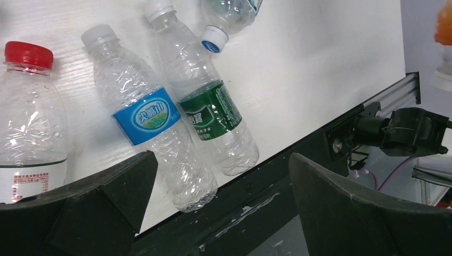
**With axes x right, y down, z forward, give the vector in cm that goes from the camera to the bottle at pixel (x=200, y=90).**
-3.4, -4.6, 26.8

